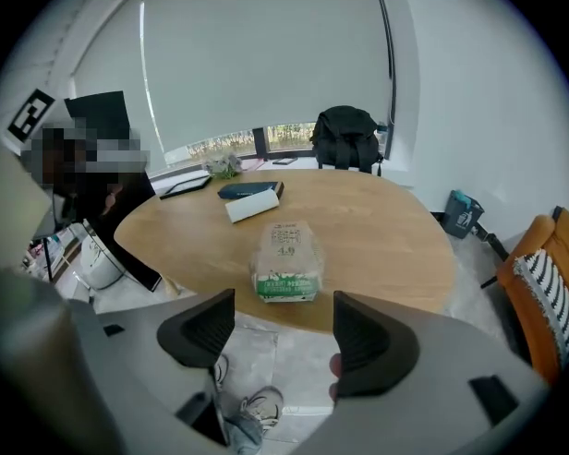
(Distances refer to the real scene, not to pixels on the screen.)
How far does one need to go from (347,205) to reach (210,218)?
0.981 ft

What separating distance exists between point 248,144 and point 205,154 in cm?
43.8

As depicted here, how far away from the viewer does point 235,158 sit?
0.51 metres

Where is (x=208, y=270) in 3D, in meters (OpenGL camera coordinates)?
(-0.107, -0.062, -0.178)

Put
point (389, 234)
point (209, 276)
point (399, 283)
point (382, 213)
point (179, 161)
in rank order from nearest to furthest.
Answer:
point (399, 283), point (209, 276), point (389, 234), point (382, 213), point (179, 161)

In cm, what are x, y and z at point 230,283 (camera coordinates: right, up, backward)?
(-6.7, -7.0, -16.1)

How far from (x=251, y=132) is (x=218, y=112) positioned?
0.26 meters

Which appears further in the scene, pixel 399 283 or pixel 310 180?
pixel 310 180

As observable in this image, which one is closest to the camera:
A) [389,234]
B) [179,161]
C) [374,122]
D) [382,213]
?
[389,234]

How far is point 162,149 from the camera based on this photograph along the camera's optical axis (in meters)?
0.83

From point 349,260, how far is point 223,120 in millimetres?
1053

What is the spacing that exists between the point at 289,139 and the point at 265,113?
259mm

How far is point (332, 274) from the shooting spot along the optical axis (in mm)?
160

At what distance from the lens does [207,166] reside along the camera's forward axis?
0.50m

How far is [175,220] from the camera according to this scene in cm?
30.1

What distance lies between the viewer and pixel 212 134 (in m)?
0.79

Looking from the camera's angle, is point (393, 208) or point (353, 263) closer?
point (353, 263)

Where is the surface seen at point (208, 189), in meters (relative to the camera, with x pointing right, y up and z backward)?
(-0.262, 0.131, -0.437)

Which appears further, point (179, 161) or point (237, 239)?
point (179, 161)

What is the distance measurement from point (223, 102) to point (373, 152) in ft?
3.10

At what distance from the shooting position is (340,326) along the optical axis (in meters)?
0.07

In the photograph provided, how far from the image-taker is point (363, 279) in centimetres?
14.9

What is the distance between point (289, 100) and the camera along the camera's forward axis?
660 millimetres
